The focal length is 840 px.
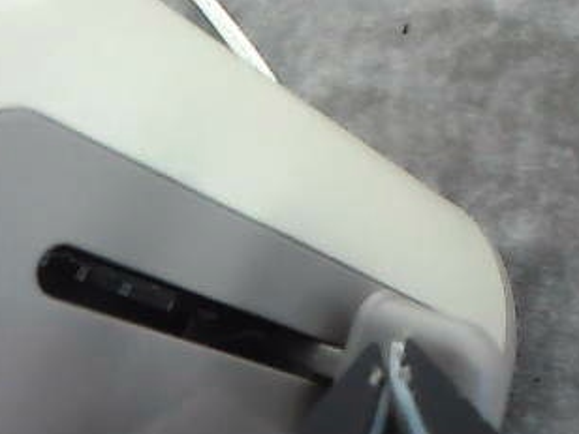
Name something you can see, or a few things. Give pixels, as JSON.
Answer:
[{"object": "side lever", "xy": [435, 342]}]

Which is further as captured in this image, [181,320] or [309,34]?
[309,34]

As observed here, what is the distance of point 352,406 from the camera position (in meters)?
0.106

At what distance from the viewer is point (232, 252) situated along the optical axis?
0.138 metres

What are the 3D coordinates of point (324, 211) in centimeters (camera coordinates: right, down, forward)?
(0.6, -0.1, 15.7)

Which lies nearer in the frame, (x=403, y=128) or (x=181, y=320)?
(x=181, y=320)

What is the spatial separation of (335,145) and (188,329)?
49 mm

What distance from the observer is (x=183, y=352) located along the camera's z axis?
0.132 metres

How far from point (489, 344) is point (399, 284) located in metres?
0.021

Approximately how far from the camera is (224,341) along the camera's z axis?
0.147 m

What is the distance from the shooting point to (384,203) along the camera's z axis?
17.3 centimetres

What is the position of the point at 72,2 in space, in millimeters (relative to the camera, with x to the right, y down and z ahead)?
(-30, -30, 124)

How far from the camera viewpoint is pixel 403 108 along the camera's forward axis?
0.938ft

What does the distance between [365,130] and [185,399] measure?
17.6 centimetres

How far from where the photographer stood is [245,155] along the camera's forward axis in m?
0.144

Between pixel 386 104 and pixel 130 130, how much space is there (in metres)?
0.178

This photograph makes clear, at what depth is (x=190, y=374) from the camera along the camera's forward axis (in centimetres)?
13.4

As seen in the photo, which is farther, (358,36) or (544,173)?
(358,36)
